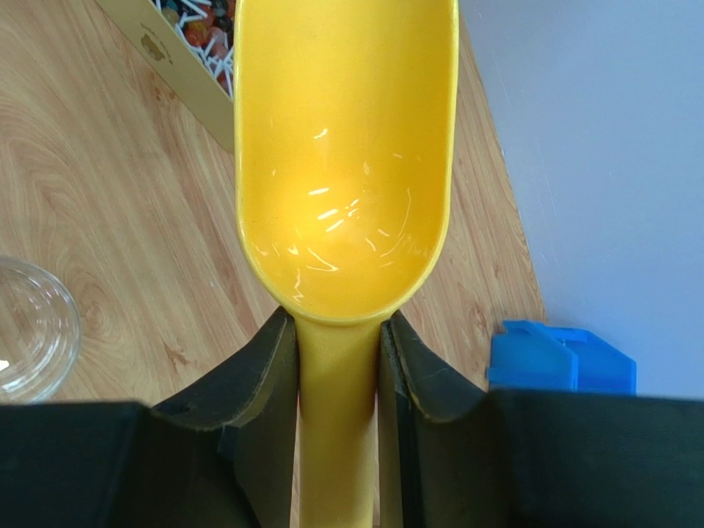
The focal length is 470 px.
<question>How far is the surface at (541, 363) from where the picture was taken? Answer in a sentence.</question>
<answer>It's 535 millimeters away.</answer>
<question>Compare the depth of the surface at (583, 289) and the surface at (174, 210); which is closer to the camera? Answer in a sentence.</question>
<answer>That's the surface at (174, 210).</answer>
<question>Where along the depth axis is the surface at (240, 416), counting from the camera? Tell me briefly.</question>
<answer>Depth: 66 millimeters.</answer>
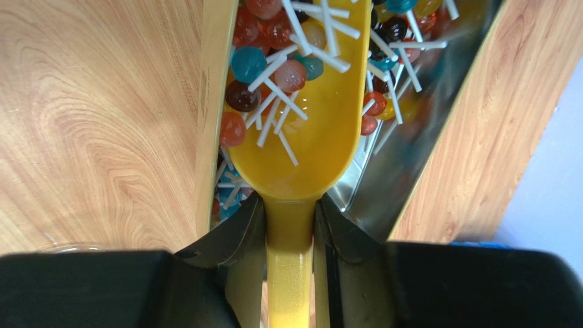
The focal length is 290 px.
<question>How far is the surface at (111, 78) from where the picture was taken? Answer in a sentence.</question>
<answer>It's 159 millimeters away.</answer>
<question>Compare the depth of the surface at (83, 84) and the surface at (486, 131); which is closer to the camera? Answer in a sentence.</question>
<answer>That's the surface at (83, 84).</answer>
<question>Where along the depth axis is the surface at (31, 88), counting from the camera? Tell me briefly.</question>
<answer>Depth: 146 millimeters.</answer>
